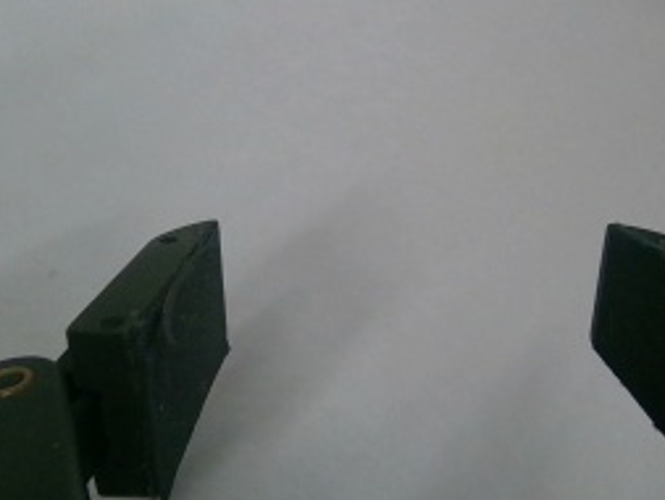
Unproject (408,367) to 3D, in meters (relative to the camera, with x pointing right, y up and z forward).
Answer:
(0.021, -0.031, 0.152)

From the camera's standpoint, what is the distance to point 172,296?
0.250 ft

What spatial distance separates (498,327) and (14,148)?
0.452ft

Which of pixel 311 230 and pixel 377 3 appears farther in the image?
pixel 377 3

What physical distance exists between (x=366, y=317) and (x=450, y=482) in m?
0.047

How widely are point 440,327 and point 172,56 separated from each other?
0.111 metres

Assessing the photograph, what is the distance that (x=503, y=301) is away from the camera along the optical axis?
171 mm

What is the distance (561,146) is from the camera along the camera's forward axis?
0.208m

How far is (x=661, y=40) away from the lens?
26.1 cm

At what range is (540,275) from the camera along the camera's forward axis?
0.590 ft

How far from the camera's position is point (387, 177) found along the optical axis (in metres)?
0.176

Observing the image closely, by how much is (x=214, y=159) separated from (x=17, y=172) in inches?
1.89

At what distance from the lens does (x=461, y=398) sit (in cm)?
15.3

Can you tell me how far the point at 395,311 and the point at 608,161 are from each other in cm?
11.5

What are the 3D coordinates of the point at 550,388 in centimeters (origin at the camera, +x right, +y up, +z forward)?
(6.4, -4.0, 16.4)

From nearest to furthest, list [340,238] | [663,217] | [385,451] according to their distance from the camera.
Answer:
1. [385,451]
2. [340,238]
3. [663,217]

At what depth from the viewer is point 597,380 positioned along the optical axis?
17.1 cm

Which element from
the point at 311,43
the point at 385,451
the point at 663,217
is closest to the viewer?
the point at 385,451

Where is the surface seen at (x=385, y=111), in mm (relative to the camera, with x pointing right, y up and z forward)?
(17, 45, 187)

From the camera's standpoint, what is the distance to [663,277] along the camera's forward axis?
0.086 m

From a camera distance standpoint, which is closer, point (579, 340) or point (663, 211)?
point (579, 340)

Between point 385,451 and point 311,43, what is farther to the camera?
point 311,43
